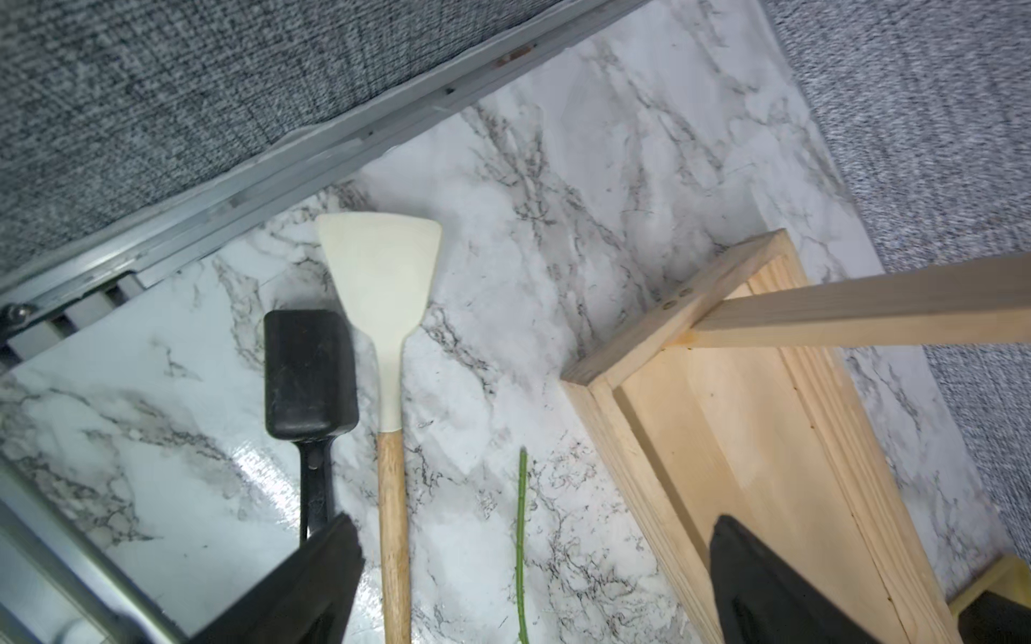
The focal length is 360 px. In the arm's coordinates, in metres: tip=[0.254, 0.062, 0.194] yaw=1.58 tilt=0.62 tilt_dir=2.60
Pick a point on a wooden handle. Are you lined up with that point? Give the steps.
Wooden handle: pixel (388, 441)
Where the gripper would land, going straight down: (442, 412)
Gap right in the picture ≈ -0.037 m
Gap up in the picture ≈ -0.014 m
Picture right, in the arm's axes = (cos(yaw), sin(yaw)) = (cos(1.58), sin(1.58)) = (-0.009, 1.000)
Picture up, in the arm's axes = (-sin(yaw), cos(yaw)) = (-1.000, -0.009)
Move = gap right * picture right + gap up * picture up = -0.037 * (-0.009, 1.000) + (-0.014) * (-1.000, -0.009) = (0.014, -0.037) m
New position = tip + move = (0.254, 0.062) + (0.014, -0.037) = (0.268, 0.025) m
Distance to move = sqrt(0.014^2 + (-0.037)^2) = 0.040 m
Lined up (within 0.02 m)? 0.040 >= 0.02, so no
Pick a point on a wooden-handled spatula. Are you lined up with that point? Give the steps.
Wooden-handled spatula: pixel (381, 249)
Where the gripper would land, going straight down: (442, 412)
Gap right in the picture ≈ -0.042 m
Gap up in the picture ≈ 0.102 m
Picture right, in the arm's axes = (cos(yaw), sin(yaw)) = (cos(1.58), sin(1.58)) = (-0.009, 1.000)
Picture up, in the arm's axes = (-sin(yaw), cos(yaw)) = (-1.000, -0.009)
Move = gap right * picture right + gap up * picture up = -0.042 * (-0.009, 1.000) + 0.102 * (-1.000, -0.009) = (-0.102, -0.043) m
New position = tip + move = (0.254, 0.062) + (-0.102, -0.043) = (0.152, 0.019) m
Distance to move = sqrt((-0.102)^2 + (-0.043)^2) = 0.111 m
Lined up (within 0.02 m)? 0.111 >= 0.02, so no
